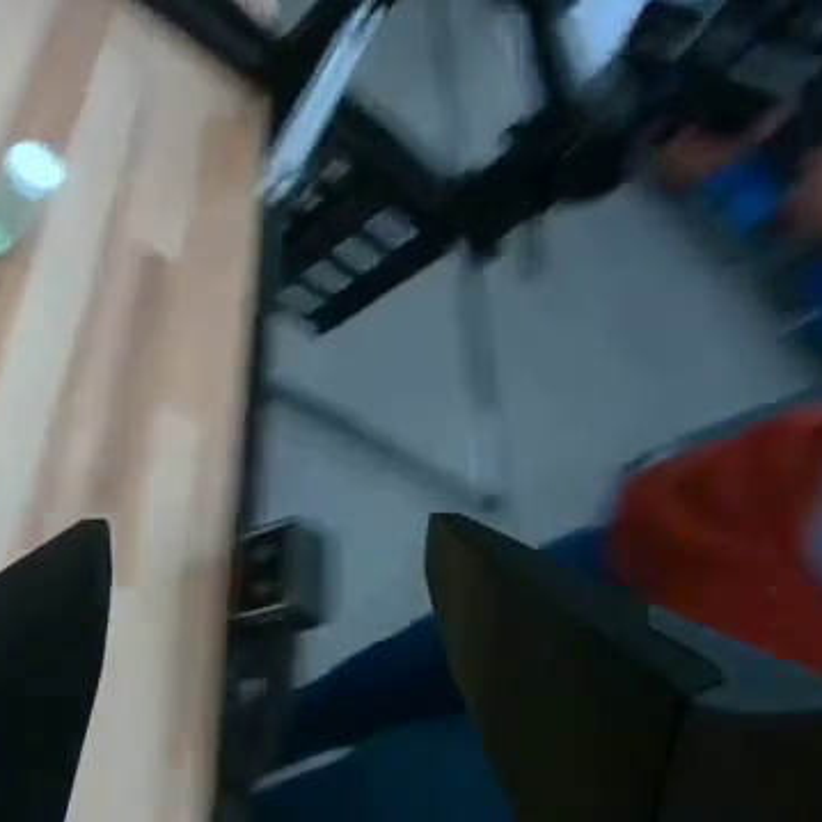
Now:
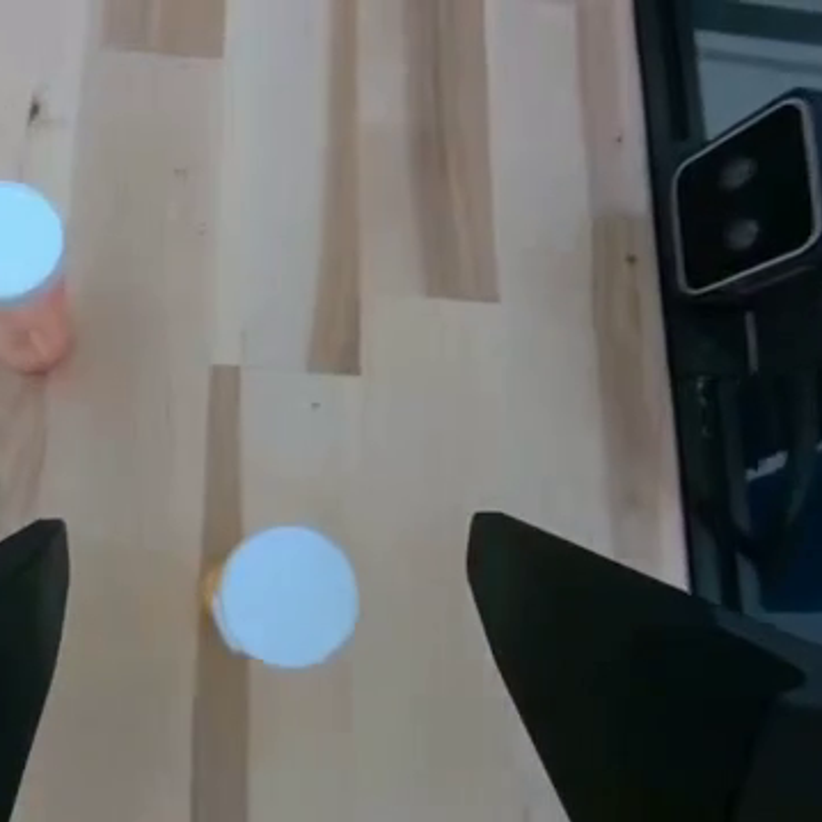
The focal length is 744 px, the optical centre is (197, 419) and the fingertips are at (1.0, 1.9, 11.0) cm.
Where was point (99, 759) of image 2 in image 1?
out of view
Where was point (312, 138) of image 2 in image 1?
[32, 460]
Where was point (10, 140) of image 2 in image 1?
out of view
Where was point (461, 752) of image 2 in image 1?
out of view
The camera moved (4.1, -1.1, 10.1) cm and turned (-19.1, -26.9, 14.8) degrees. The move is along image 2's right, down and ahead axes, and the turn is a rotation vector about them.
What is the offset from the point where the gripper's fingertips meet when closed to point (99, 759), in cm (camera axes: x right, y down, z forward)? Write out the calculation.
In image 1: out of view, so can't triangulate
Estimated depth ≈ 18.9 cm
Right of the camera = (x - centre x) * depth / focal length = (99 - 197) * 18.9 / 744 = -2.5 cm
Down from the camera = (y - centre y) * depth / focal length = (759 - 419) * 18.9 / 744 = 8.6 cm
From the fingertips = (right, down, depth) - fingertips = (-2.5, 8.6, 18.9) - (1.0, 1.9, 11.0) = (-3.5, 6.7, 7.9) cm
Would the fingertips close on that exact spot? no
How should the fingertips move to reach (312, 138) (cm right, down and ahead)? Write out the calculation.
In image 1: (32, 460)
Lens distortion: small
Without the rotation = (32, 460) rotated by (19.1, 26.9, -14.8) degrees = (370, 200)
Shift in y = 200 - 138 = 62 px
Pixels from centre = 200 - 419 = -219 px
Depth = (focal length * move down - pixels from centre * move ahead) / shift = (744 * (-1.1) - (-219) * 10.1) / 62 = (-818.4 - (-2211.9)) / 62 = 1393.5 / 62 = 22.5 cm
Right of the camera = (x - centre x) * depth / focal length = (312 - 197) * 22.5 / 744 = 3.5 cm
Down from the camera = (y - centre y) * depth / focal length = (138 - 419) * 22.5 / 744 = -8.5 cm
From the fingertips = (right, down, depth) - fingertips = (3.5, -8.5, 22.5) - (1.0, 1.9, 11.0) = (2.5, -10.4, 11.5) cm
Would the fingertips close on that exact spot? no
